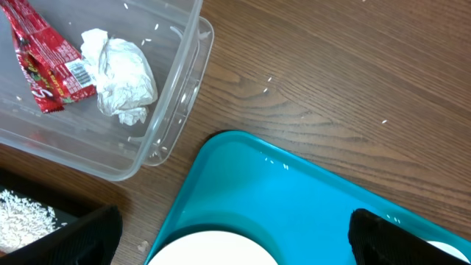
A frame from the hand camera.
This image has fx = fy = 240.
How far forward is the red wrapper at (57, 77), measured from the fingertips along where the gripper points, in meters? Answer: 0.186
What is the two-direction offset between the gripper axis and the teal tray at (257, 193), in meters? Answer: 0.028 right / 0.132 down
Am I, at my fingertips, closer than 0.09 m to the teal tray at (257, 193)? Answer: no
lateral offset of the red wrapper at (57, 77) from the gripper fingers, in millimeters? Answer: 194 left
